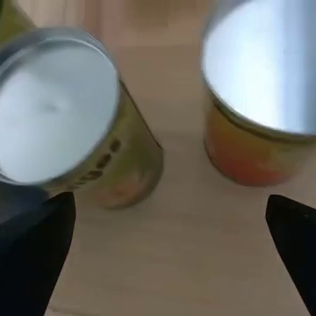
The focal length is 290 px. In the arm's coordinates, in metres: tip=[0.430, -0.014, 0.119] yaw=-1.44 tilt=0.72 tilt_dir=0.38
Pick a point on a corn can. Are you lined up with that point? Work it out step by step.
Corn can: pixel (304, 79)
Where the gripper would land, going straight down: (194, 231)
Gap right in the picture ≈ 0.045 m
Gap up in the picture ≈ 0.033 m
Picture right, in the arm's axes = (cos(yaw), sin(yaw)) = (cos(-1.44), sin(-1.44)) = (0.130, -0.991)
Picture up, in the arm's axes = (-sin(yaw), cos(yaw)) = (0.991, 0.130)
Move = gap right · picture right + gap up · picture up = 0.045 · (0.130, -0.991) + 0.033 · (0.991, 0.130) = (0.039, -0.040) m
New position = tip + move = (0.430, -0.014) + (0.039, -0.040) = (0.469, -0.054) m
Distance to move = √(0.039² + (-0.040)²) = 0.056 m
Lined up (within 0.02 m)? 0.056 ≥ 0.02, so no
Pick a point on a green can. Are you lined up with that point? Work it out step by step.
Green can: pixel (53, 105)
Where the gripper would land, going straight down: (194, 231)
Gap right in the picture ≈ -0.044 m
Gap up in the picture ≈ 0.038 m
Picture right, in the arm's axes = (cos(yaw), sin(yaw)) = (cos(-1.44), sin(-1.44)) = (0.130, -0.991)
Picture up, in the arm's axes = (-sin(yaw), cos(yaw)) = (0.991, 0.130)
Move = gap right · picture right + gap up · picture up = -0.044 · (0.130, -0.991) + 0.038 · (0.991, 0.130) = (0.032, 0.049) m
New position = tip + move = (0.430, -0.014) + (0.032, 0.049) = (0.462, 0.035) m
Distance to move = √(0.032² + 0.049²) = 0.059 m
Lined up (within 0.02 m)? 0.059 ≥ 0.02, so no
